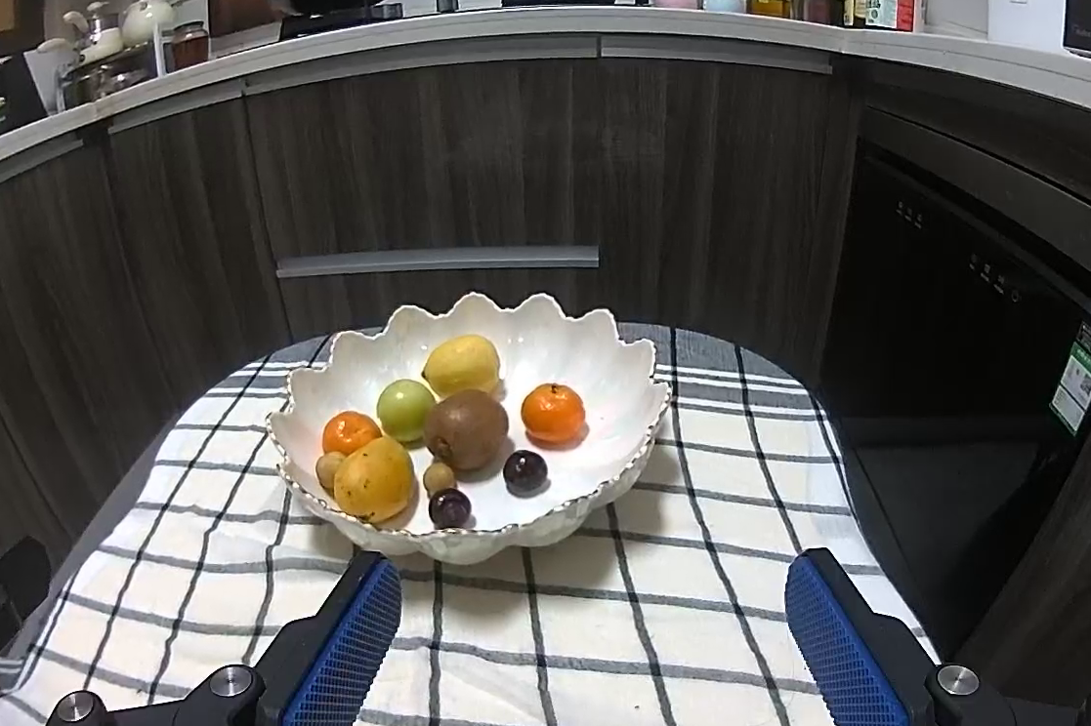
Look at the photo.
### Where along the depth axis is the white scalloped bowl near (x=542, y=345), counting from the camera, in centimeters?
approximately 51.7 centimeters

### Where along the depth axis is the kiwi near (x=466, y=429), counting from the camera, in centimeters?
approximately 40.3 centimeters

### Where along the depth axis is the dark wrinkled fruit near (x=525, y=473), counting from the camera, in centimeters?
approximately 40.2 centimeters

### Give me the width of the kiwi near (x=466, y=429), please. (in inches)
approximately 2.2 inches

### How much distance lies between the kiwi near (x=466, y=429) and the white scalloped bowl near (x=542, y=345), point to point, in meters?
approximately 0.138 meters

